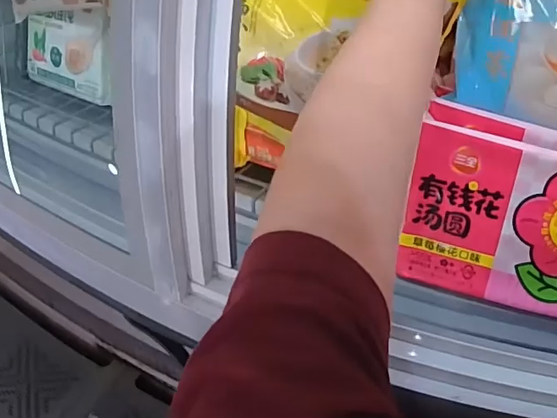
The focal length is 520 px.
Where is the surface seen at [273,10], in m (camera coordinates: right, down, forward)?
(-0.012, -0.181, 0.466)

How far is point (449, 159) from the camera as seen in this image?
43.7cm

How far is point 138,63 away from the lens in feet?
0.893

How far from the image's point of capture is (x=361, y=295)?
0.238 m

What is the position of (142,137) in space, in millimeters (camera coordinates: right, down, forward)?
(-81, -38, 295)

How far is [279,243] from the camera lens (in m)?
0.238

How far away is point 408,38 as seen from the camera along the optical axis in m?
0.302

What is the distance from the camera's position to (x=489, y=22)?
399mm

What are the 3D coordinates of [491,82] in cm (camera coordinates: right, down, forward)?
(18.4, -11.1, 41.8)

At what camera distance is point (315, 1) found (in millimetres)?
442

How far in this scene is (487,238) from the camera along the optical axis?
1.462 ft

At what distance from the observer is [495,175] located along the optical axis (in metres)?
0.422
